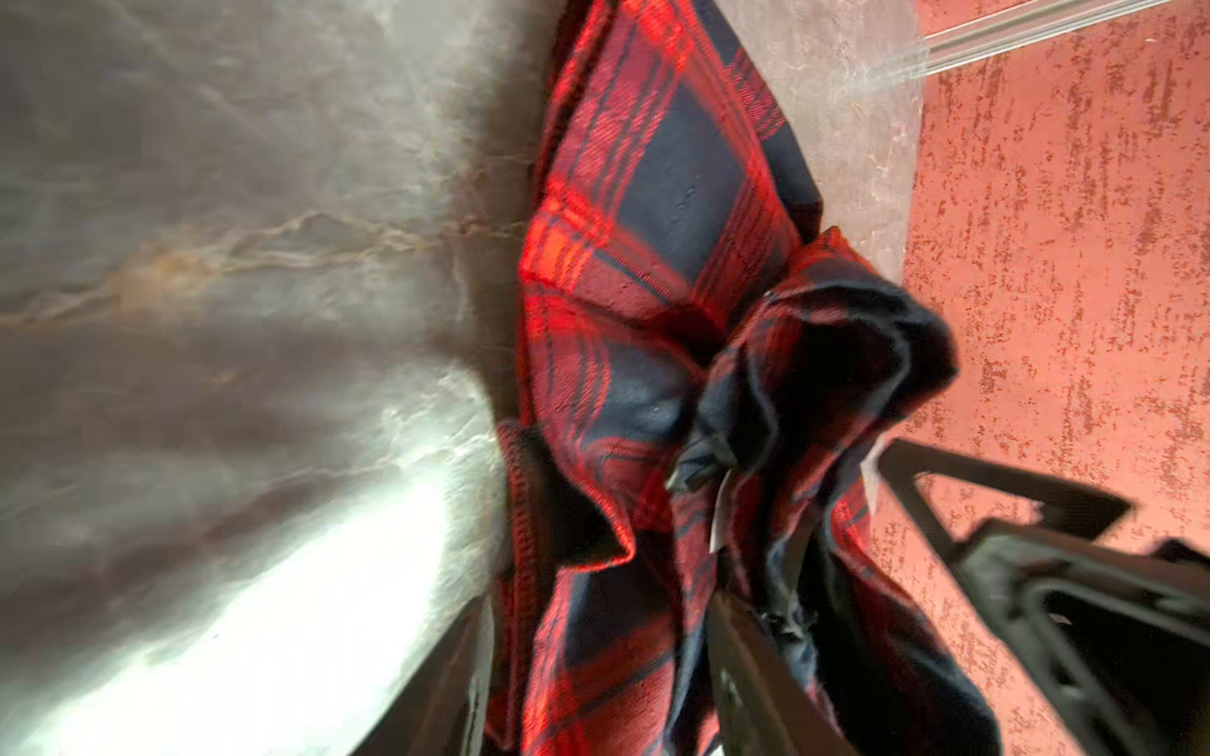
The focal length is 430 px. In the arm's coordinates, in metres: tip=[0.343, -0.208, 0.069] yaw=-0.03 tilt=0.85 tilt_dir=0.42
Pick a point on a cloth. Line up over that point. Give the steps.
Cloth: pixel (754, 326)
Where the gripper would land: (458, 526)
Gap right in the picture ≈ 0.079 m
Gap up in the picture ≈ 0.059 m
Picture right, in the arm's axes = (cos(yaw), sin(yaw)) = (cos(-0.03), sin(-0.03)) = (1.000, -0.030)
Picture up, in the arm's axes = (-sin(yaw), cos(yaw)) = (0.030, 1.000)
Move = gap right × picture right + gap up × picture up = 0.079 × (1.000, -0.030) + 0.059 × (0.030, 1.000) = (0.081, 0.057) m
Target = tip + move = (0.343, -0.208) + (0.081, 0.057) = (0.424, -0.151) m
Distance to move = √(0.081² + 0.057²) = 0.099 m
Lined up already (within 0.02 m)? 0.099 ≥ 0.02, so no
